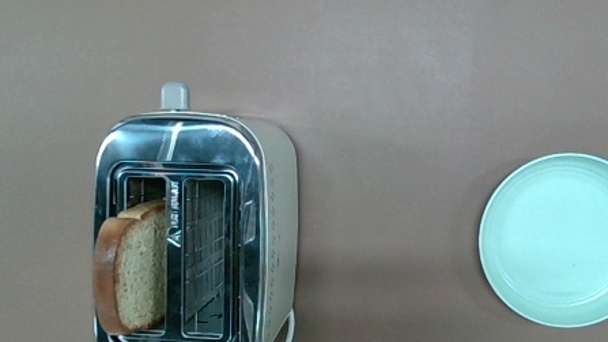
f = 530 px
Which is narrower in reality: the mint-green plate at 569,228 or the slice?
the slice
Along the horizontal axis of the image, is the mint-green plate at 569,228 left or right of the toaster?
right
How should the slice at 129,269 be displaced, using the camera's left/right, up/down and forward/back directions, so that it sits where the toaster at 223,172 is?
right by 7.2 cm / up by 7.9 cm / forward by 2.0 cm
